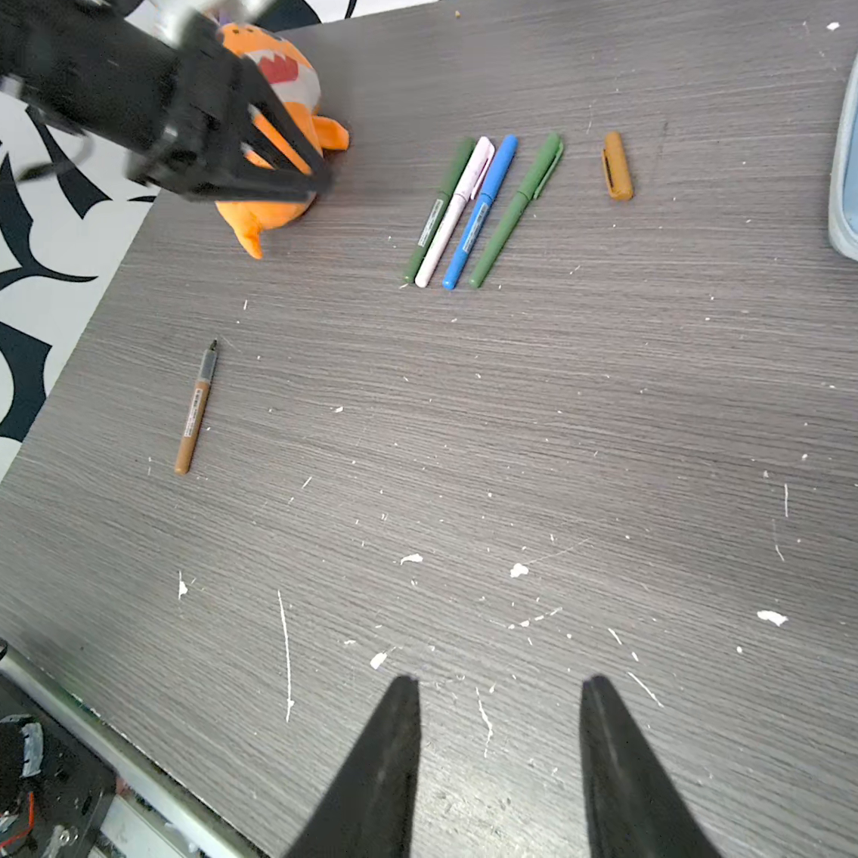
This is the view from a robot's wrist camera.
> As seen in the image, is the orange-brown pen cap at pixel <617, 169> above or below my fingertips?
The orange-brown pen cap at pixel <617, 169> appears above the fingertips in the image.
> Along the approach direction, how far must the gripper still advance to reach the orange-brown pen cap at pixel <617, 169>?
Something like 35.0cm.
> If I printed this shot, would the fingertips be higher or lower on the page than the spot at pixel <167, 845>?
The fingertips are higher in the shot.
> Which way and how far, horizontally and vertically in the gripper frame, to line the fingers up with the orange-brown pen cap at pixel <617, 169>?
The gripper should go 9.1cm right and 6.7cm up.
